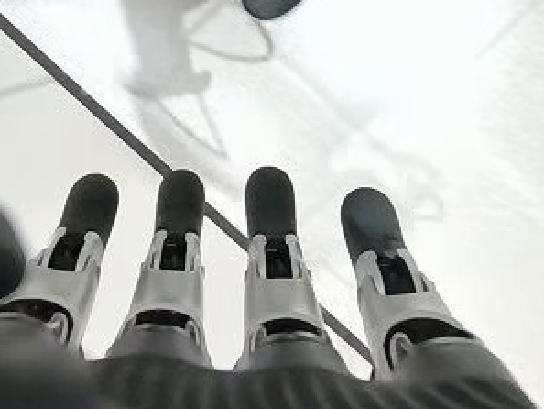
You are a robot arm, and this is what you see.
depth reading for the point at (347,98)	22 inches
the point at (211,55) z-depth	22 inches
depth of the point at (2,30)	21 inches
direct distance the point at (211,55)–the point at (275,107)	3 inches
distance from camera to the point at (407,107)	22 inches
